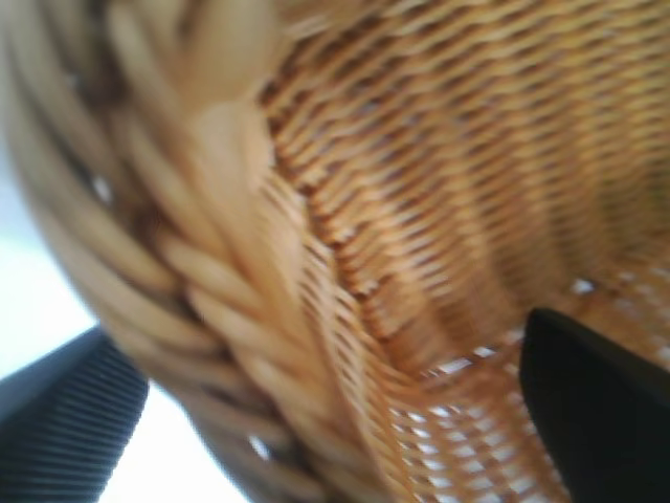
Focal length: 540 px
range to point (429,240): 6 inches
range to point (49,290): 5 inches
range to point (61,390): 3 inches
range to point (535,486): 6 inches
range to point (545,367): 4 inches
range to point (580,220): 7 inches
